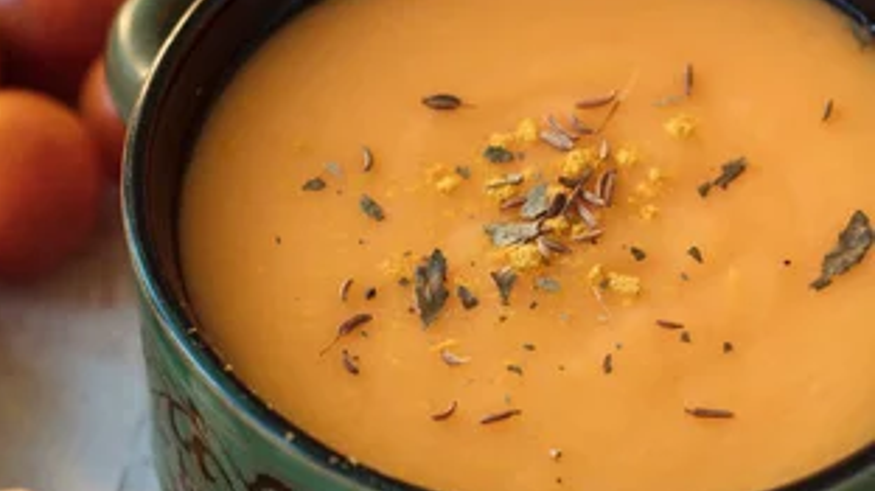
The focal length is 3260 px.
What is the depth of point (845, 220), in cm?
45.7
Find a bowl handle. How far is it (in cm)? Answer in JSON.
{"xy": [164, 9], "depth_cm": 48.6}
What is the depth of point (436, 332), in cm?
44.9
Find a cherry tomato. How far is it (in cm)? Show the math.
Position in the image: (12, 183)
Endpoints: (9, 91), (12, 276)
Apparent size = √((12 − 9)² + (276 − 91)²) = 185 px
True size ≈ 3.0 cm
Depth = focal length × true size ÷ apparent size = 3260 × 3.0 ÷ 185 = 52.9 cm
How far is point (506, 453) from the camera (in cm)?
43.7
